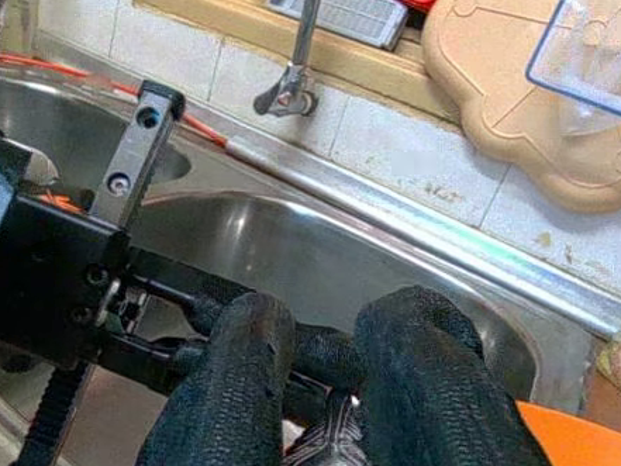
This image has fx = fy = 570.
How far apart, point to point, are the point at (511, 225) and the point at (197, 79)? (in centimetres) 42.9 centimetres
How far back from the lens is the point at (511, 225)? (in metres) 0.577 metres
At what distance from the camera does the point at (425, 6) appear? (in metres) 0.616 metres
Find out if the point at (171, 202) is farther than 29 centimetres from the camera Yes
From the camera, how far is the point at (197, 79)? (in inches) 29.0 inches
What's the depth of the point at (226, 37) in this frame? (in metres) 0.709 metres
